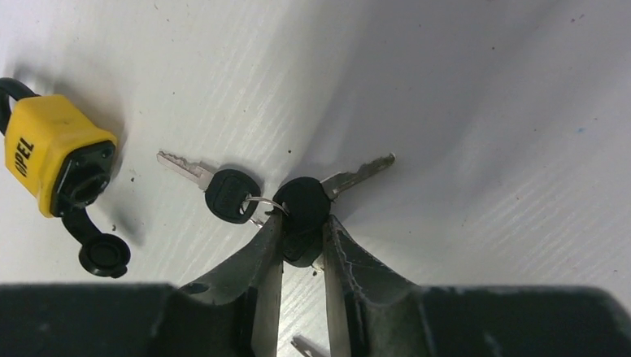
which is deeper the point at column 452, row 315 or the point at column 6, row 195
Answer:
point at column 6, row 195
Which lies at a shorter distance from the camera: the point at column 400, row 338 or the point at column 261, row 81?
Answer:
point at column 400, row 338
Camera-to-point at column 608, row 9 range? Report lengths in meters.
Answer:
0.106
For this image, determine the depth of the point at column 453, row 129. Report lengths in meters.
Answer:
0.128
